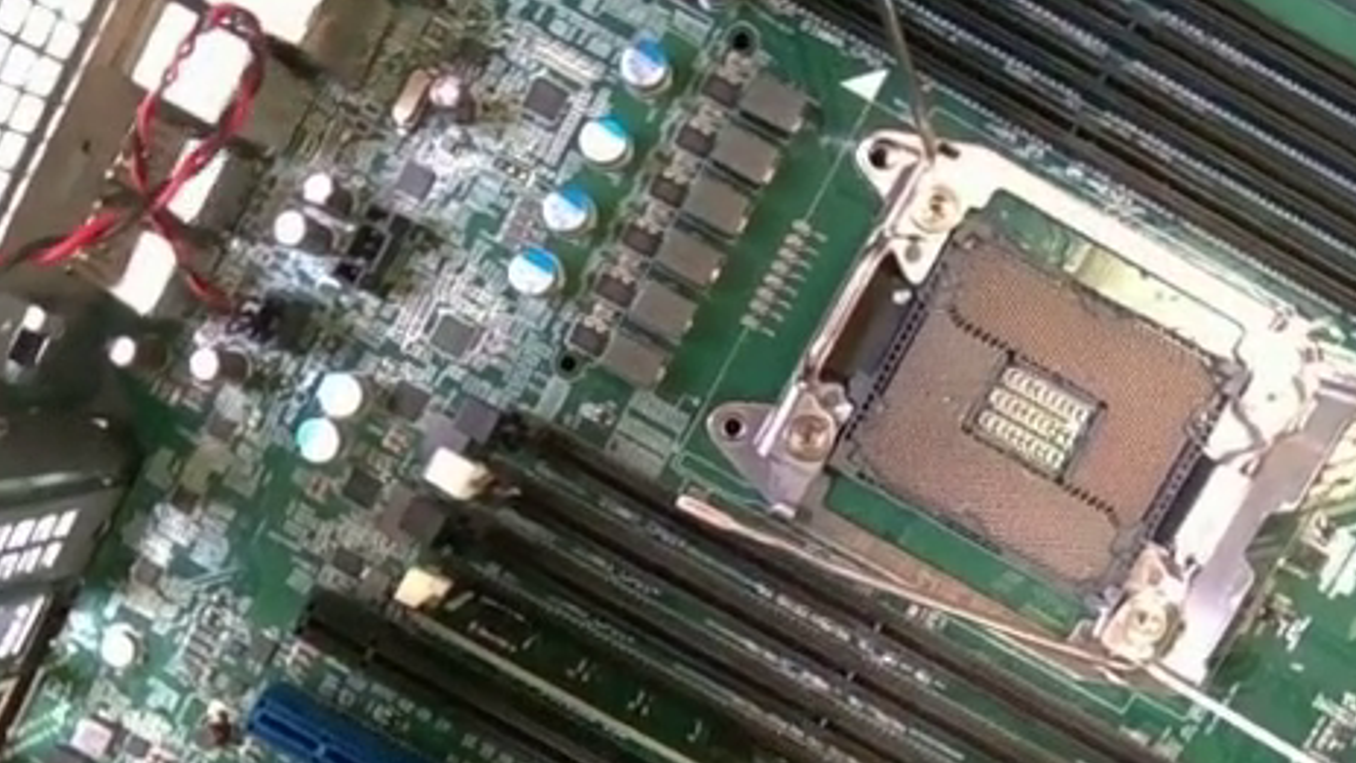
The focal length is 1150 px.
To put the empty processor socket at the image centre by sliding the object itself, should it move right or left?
left

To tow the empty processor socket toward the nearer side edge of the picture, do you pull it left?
no

